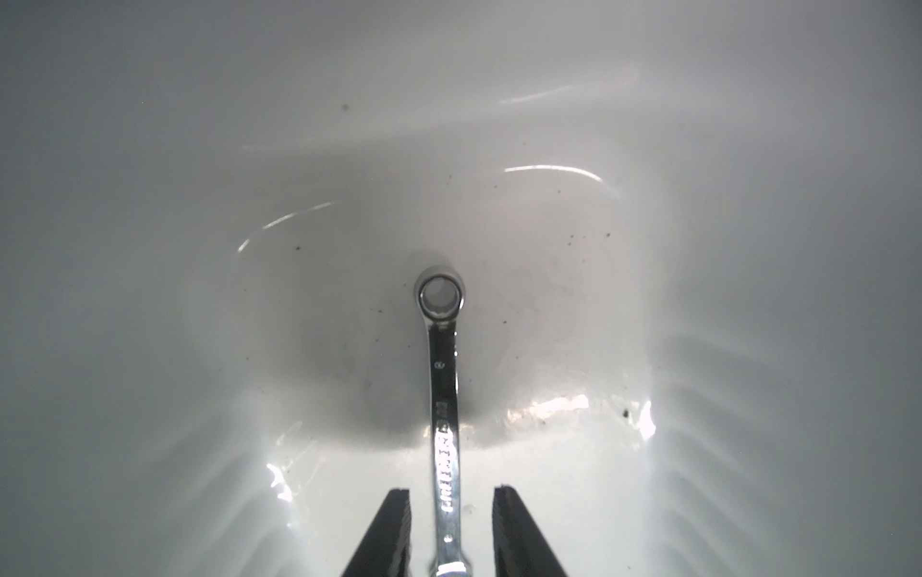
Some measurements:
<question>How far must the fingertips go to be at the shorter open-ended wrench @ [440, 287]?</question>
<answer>Looks like 5.5 centimetres.</answer>
